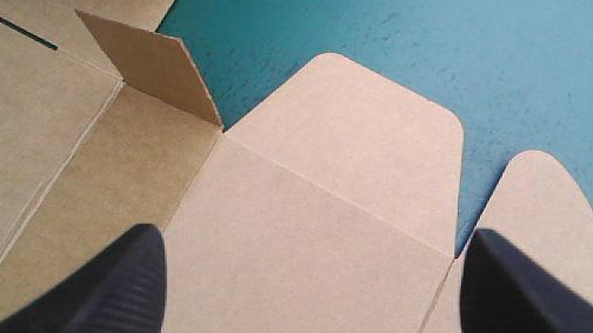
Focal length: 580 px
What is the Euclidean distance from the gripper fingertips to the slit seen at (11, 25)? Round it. 44 cm in a straight line.
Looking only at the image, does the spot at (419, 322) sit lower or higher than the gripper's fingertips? In the image, the spot at (419, 322) appears lower than the gripper's fingertips.
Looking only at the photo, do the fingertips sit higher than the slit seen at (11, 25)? No.
